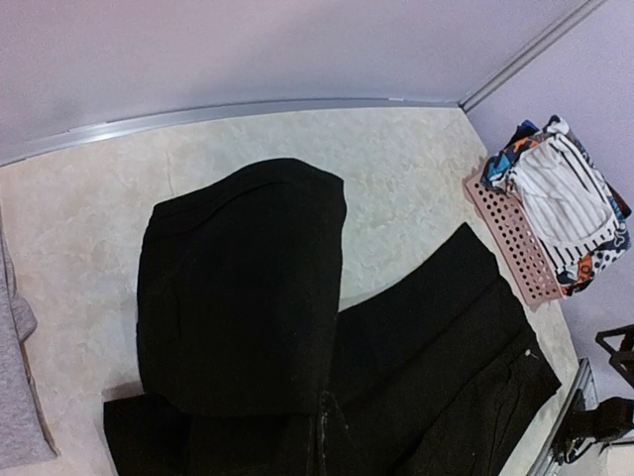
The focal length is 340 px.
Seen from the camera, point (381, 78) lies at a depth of 51 centimeters.
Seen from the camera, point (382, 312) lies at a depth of 38 centimeters.
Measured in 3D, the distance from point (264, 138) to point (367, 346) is 27 centimeters.
